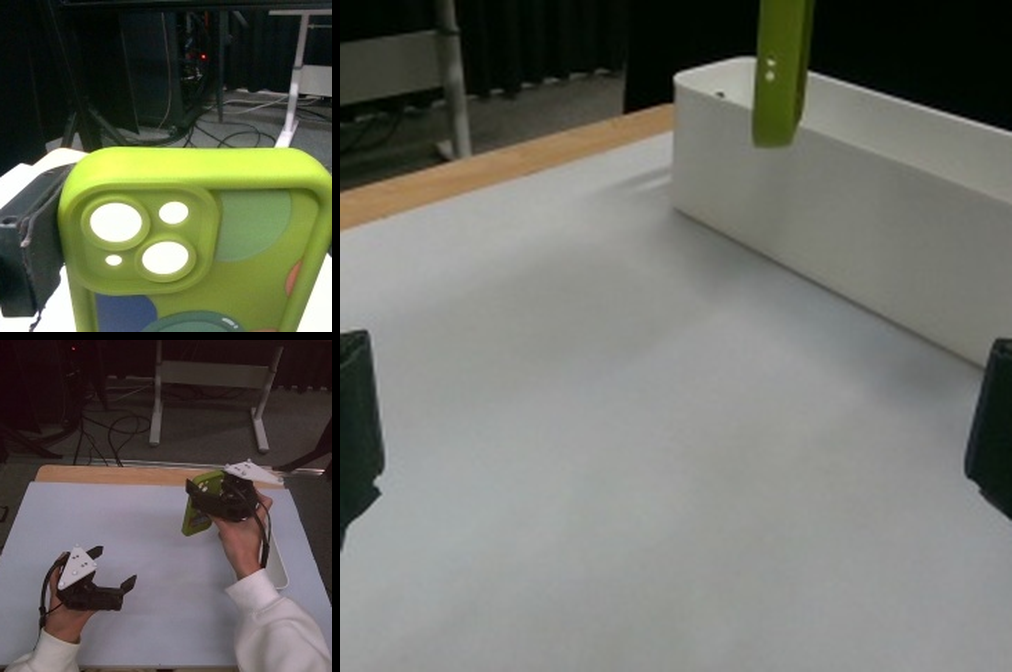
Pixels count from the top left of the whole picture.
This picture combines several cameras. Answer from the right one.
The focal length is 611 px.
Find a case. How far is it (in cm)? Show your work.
Location: (781, 68)
Edge pixels: (754, 72), (805, 75)
Span in pixels = √((805 − 754)² + (75 − 72)²) = 51 px
True span ≈ 1.7 cm
Distance = focal length × true span ÷ span in pixels = 611 × 1.7 ÷ 51 = 20.4 cm
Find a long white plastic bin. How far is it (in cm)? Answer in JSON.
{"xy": [923, 228], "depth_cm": 31.7}
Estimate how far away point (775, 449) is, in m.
0.284
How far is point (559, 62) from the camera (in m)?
2.513
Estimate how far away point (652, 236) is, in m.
0.428
